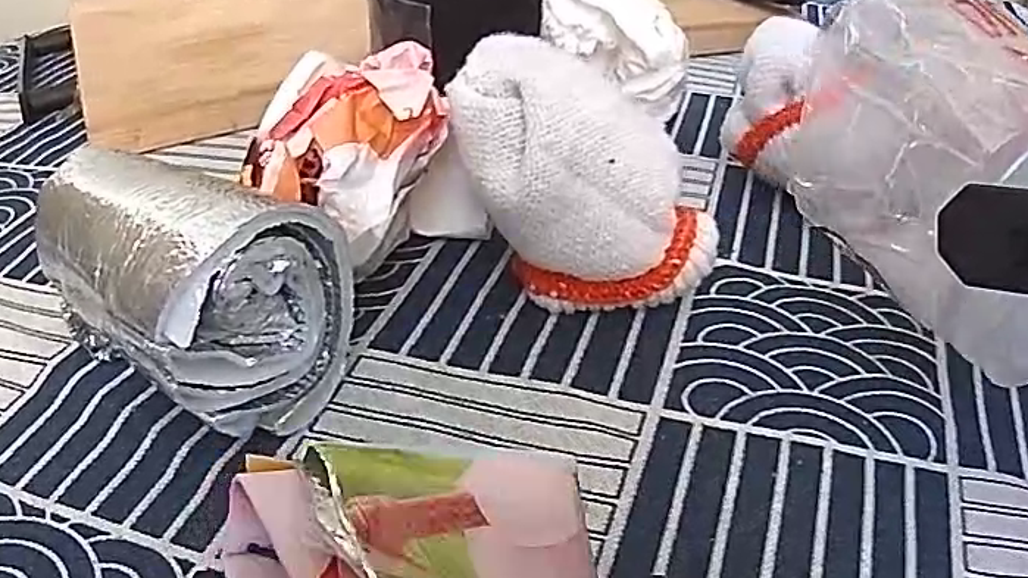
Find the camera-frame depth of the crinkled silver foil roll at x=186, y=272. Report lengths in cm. 16.5
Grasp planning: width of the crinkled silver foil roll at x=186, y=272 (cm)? 4.3
